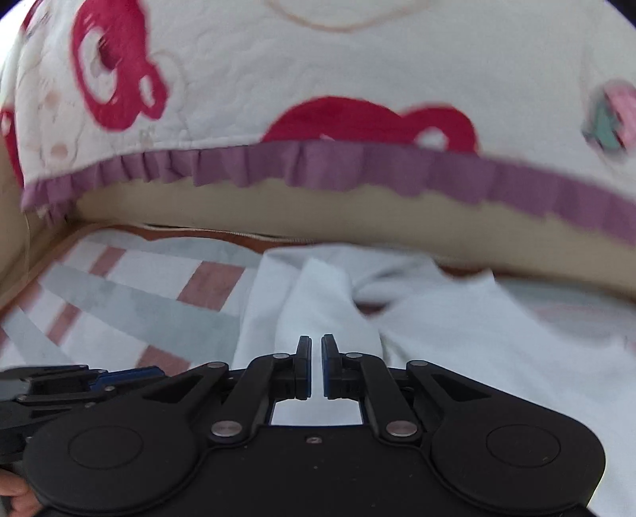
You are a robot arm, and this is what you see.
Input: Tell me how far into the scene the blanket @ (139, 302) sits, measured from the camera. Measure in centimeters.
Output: About 31 cm from the camera.
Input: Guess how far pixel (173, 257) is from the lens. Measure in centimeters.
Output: 36 cm, roughly.
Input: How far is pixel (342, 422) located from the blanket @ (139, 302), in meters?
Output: Estimated: 0.27 m.
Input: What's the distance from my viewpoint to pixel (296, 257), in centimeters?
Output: Around 32 cm.
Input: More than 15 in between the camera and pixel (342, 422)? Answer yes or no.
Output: No.
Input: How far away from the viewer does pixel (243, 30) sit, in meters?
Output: 0.17 m.
